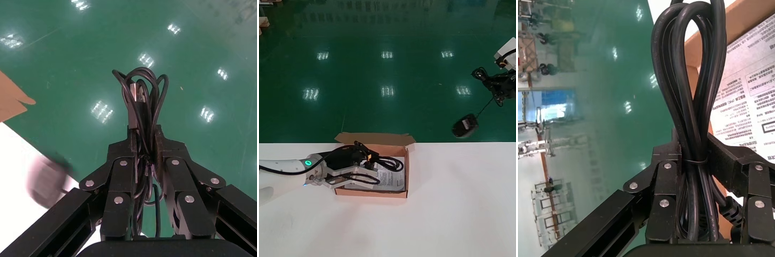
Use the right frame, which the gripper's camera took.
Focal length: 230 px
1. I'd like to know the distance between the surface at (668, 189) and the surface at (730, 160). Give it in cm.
About 4.2cm
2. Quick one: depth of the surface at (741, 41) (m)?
About 0.230m
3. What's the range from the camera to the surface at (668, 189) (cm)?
About 10.2cm
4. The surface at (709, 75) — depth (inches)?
About 5.2in
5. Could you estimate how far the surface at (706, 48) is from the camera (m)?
About 0.131m
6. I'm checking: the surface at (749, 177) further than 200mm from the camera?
No
